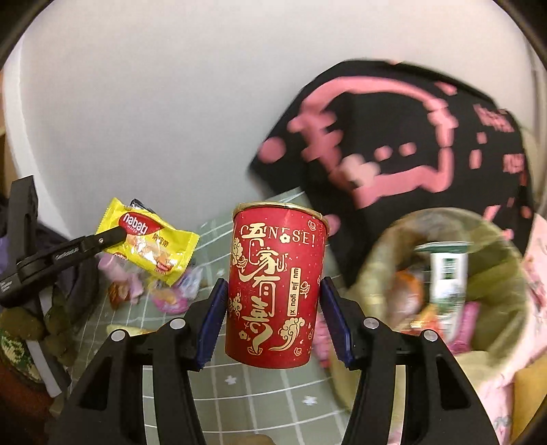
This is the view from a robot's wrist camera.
Where in the image do you see a red cup, and how far from the camera (in m)?
=> (276, 290), 0.096 m
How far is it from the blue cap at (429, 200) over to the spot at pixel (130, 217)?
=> no blue cap in view
Estimate the distance between the camera and the green grid mat at (266, 387).
=> ~0.226 m
